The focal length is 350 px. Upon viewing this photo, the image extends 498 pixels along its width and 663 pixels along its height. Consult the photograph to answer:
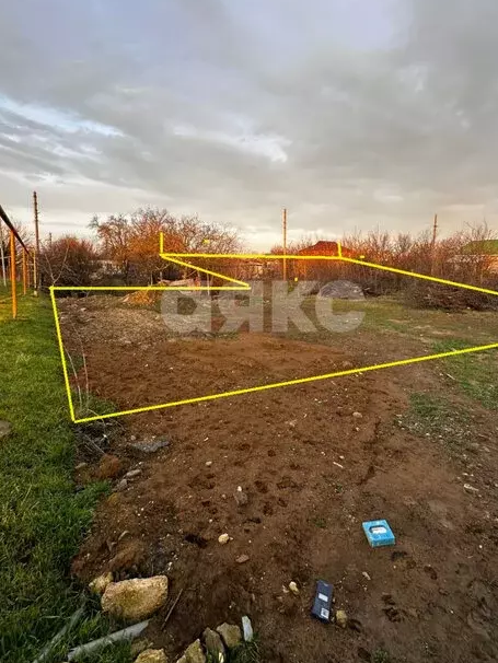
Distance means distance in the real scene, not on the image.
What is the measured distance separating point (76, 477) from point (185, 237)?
42.3ft

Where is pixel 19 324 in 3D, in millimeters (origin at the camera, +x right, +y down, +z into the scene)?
(-4527, -172, 7173)

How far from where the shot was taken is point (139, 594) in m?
1.68

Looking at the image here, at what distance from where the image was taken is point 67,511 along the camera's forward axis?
2.20 m

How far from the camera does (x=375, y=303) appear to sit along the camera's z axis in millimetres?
13950

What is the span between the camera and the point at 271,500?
2423mm

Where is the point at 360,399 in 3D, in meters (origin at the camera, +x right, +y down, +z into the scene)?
(1.33, 0.79, 4.17)

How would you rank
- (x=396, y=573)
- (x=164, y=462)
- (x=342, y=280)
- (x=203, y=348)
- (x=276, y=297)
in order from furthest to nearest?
(x=342, y=280) → (x=276, y=297) → (x=203, y=348) → (x=164, y=462) → (x=396, y=573)

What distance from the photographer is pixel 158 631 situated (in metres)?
1.58

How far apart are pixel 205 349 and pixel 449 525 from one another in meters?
4.69

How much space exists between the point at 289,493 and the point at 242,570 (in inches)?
27.6

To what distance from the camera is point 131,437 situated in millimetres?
3243

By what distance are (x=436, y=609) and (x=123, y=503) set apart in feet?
5.90

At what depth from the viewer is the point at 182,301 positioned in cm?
1207

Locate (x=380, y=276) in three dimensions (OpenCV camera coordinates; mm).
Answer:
(6618, -2820, 17278)

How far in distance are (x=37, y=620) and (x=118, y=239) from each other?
20542 mm

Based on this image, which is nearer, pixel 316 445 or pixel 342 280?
pixel 316 445

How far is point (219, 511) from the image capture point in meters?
2.31

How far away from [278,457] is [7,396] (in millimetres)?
2780

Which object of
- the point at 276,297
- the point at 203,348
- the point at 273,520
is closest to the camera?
the point at 273,520

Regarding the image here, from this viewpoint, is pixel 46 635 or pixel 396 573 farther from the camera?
pixel 396 573

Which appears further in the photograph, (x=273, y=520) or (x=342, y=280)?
(x=342, y=280)

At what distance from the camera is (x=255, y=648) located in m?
1.51
